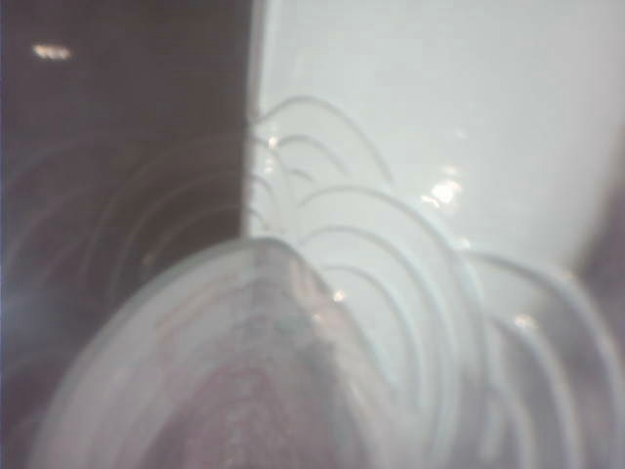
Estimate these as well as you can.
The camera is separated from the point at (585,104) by 16.1 centimetres.
